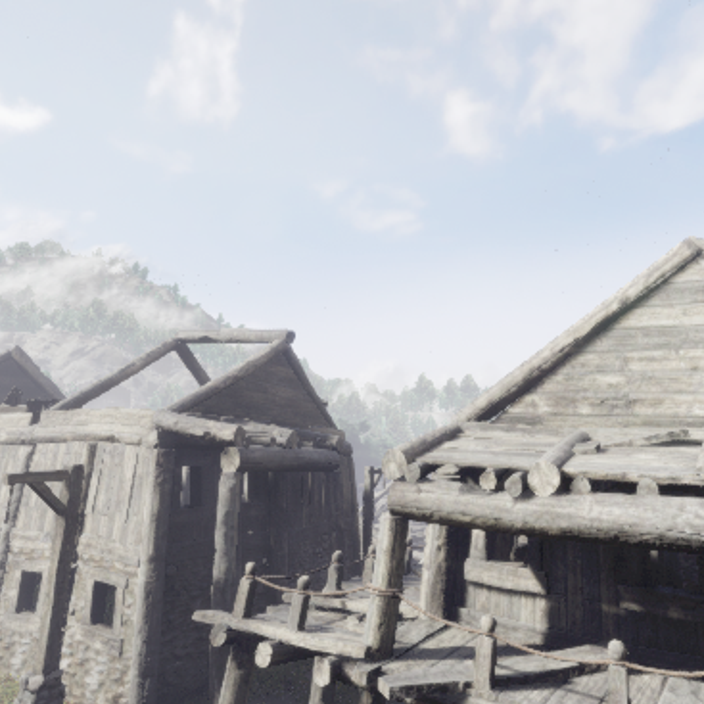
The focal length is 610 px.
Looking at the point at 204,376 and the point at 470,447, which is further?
the point at 204,376

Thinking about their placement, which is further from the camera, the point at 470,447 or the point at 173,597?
the point at 173,597

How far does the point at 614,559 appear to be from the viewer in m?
9.78

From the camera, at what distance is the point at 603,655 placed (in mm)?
8962

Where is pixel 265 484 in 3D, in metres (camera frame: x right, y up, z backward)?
(-2.46, -3.60, -18.34)

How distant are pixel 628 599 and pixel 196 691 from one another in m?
10.0

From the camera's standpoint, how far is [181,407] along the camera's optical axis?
15606 millimetres

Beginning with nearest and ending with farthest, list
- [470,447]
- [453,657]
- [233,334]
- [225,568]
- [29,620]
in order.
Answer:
[453,657] → [470,447] → [225,568] → [29,620] → [233,334]

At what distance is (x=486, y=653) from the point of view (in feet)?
27.2

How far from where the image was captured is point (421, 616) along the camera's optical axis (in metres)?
10.9

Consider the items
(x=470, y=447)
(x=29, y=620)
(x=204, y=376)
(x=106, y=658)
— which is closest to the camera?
(x=470, y=447)

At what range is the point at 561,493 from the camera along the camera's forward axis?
839 cm

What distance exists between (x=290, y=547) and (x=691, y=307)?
13244mm

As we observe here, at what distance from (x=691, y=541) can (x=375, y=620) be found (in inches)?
166

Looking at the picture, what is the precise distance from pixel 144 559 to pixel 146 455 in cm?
218

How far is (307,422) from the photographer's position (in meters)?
20.8

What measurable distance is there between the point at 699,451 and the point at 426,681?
15.4 ft

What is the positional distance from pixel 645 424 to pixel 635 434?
1.38ft

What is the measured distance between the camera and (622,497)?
7.95 meters

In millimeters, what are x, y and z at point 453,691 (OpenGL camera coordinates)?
(1222, -3980, -8210)

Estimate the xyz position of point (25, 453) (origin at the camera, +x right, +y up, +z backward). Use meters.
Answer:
(-8.61, -2.54, -16.89)

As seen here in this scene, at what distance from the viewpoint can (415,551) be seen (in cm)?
3419
